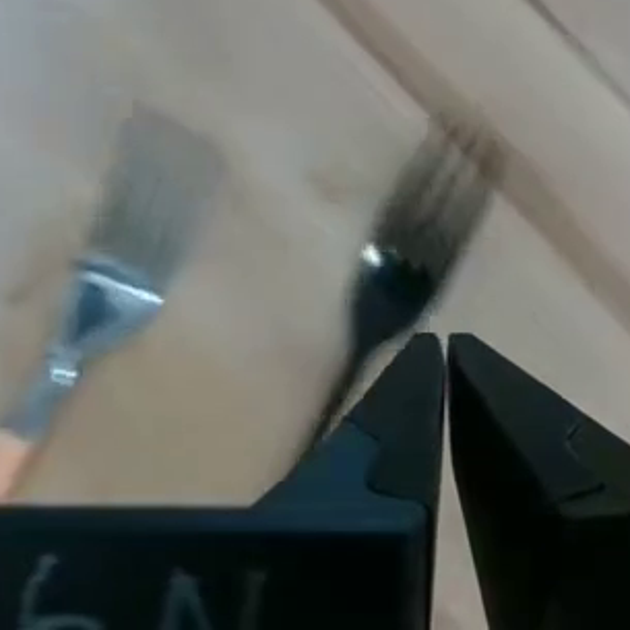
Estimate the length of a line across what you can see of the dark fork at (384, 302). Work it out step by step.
Physical size ≈ 10.2 cm
Edge pixels: (306, 453), (476, 128)
Size in pixels = sqrt((476 - 306)^2 + (453 - 128)^2) = 367 px
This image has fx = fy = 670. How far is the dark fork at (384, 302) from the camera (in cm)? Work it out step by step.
Distance from the camera = focal length * physical size / size in pixels = 670 * 10.2 / 367 = 18.6 cm
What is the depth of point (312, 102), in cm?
19.3
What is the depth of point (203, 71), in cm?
19.5
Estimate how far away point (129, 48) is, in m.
0.196
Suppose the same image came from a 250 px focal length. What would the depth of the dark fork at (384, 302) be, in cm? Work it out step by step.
Distance from the camera = focal length * physical size / size in pixels = 250 * 10.2 / 367 = 6.9 cm
